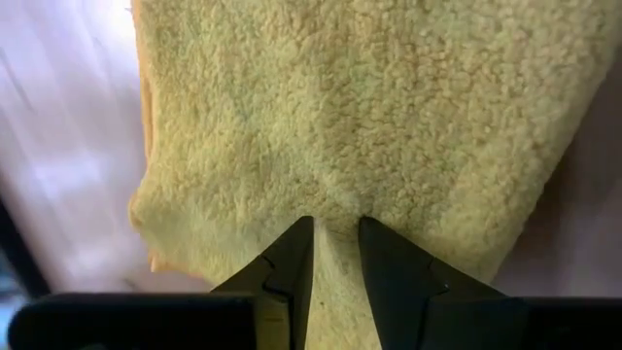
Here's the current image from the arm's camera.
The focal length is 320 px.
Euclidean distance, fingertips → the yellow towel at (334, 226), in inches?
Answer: It measures 0.2 in.
